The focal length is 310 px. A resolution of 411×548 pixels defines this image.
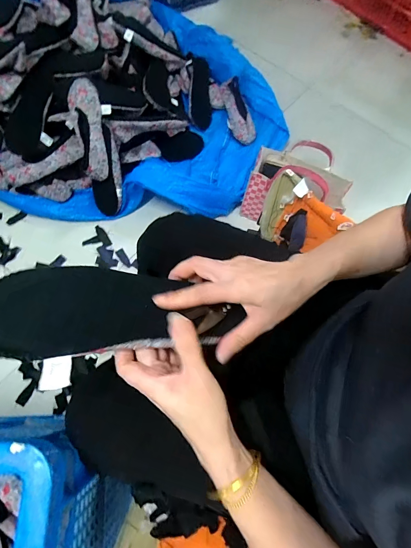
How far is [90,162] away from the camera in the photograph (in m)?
0.852

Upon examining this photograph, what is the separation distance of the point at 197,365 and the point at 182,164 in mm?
866

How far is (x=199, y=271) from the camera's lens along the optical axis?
1.050 feet

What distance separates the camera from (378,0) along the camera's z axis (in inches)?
55.14

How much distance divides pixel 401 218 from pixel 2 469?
0.493 m

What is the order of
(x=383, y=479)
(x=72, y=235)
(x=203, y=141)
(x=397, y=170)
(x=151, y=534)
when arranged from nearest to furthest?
(x=383, y=479), (x=151, y=534), (x=72, y=235), (x=203, y=141), (x=397, y=170)

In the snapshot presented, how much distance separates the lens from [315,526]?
1.007ft

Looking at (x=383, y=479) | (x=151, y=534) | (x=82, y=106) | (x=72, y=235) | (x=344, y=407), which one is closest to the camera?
(x=383, y=479)

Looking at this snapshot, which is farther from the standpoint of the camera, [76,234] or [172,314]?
[76,234]

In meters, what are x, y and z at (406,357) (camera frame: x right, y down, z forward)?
(0.164, 0.068, 0.252)

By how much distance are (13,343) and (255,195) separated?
2.424ft

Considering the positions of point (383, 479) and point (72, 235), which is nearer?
point (383, 479)

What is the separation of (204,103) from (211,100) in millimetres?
34

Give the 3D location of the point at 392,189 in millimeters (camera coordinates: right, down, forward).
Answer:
(725, -328, 1197)

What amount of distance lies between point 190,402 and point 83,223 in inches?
32.57

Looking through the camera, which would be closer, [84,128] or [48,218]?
[84,128]

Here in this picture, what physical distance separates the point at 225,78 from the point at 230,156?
0.350 m

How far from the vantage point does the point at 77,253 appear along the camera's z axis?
36.47 inches

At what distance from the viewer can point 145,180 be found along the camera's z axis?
879 mm

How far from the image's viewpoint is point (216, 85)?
1.134m

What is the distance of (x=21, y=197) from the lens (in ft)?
3.080

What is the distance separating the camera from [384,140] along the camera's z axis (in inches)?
45.73

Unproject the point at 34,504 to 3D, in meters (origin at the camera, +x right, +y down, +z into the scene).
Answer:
(-0.140, 0.189, 0.253)
